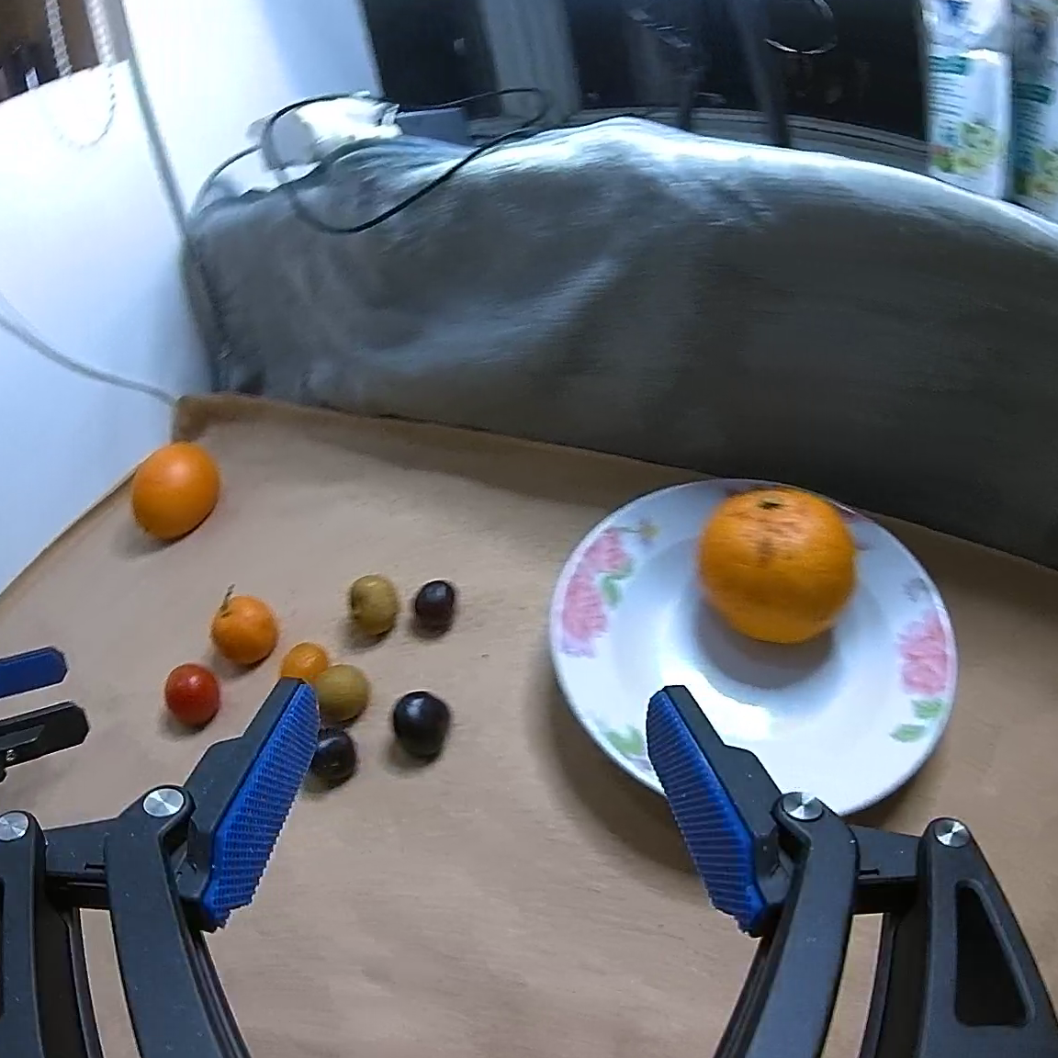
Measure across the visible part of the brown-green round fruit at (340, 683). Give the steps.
Actual size ≈ 2.6 cm
Opposite edges: (335, 664), (350, 720)
Size in pixels = sqrt((350 - 335)^2 + (720 - 664)^2) = 58 px
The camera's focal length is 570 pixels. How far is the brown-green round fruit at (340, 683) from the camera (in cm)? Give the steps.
Depth = focal length * actual size / size in pixels = 570 * 2.6 / 58 = 25.6 cm
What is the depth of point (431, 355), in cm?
32.5
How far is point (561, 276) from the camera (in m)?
0.258
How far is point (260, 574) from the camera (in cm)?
33.3
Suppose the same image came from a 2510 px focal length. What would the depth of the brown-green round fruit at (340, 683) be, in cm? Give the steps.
Depth = focal length * actual size / size in pixels = 2510 * 2.6 / 58 = 112.5 cm
